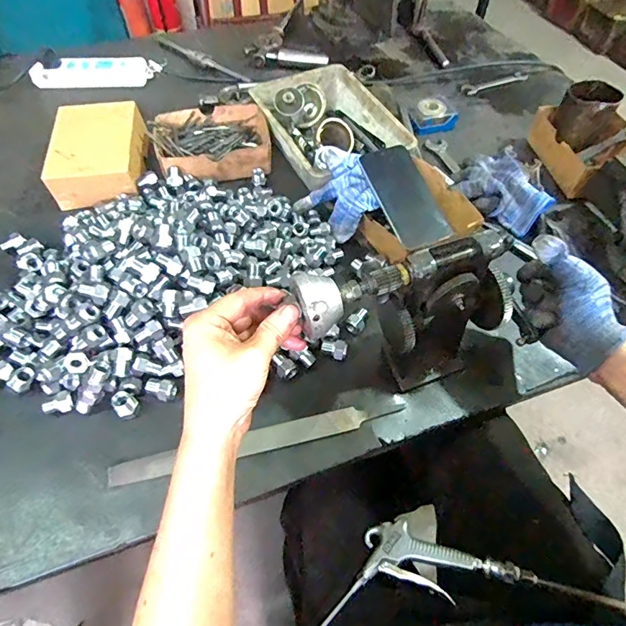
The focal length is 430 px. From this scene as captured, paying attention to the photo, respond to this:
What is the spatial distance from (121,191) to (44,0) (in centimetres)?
170.8

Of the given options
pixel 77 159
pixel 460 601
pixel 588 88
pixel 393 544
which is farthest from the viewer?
pixel 588 88

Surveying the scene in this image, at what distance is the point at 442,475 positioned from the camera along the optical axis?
0.543 m

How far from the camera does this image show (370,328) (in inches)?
20.03

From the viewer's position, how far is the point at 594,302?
40.1 centimetres

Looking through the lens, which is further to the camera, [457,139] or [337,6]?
[337,6]

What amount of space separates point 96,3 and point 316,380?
7.035 feet

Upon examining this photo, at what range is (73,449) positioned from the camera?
43.1 centimetres

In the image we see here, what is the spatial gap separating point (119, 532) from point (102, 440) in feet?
0.293

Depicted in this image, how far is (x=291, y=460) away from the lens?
43.5 centimetres

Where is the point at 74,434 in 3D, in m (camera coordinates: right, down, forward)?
(-0.244, 0.124, 0.438)

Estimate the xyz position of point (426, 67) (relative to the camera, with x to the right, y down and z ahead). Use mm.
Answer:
(235, -507, 887)

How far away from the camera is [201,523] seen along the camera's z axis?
267 mm

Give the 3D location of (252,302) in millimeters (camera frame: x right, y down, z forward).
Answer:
(-47, -8, 329)

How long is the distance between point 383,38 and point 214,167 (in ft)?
1.739

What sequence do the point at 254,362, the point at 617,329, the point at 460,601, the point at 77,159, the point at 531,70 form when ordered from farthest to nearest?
the point at 531,70, the point at 77,159, the point at 460,601, the point at 617,329, the point at 254,362

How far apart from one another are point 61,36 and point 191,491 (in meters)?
2.183

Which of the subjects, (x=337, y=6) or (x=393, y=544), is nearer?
(x=393, y=544)

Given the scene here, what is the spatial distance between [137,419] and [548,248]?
0.458 metres

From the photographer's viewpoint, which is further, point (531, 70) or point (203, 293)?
point (531, 70)

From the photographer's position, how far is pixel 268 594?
0.877 metres

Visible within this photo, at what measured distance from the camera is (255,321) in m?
0.350

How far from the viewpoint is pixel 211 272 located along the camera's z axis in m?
0.475
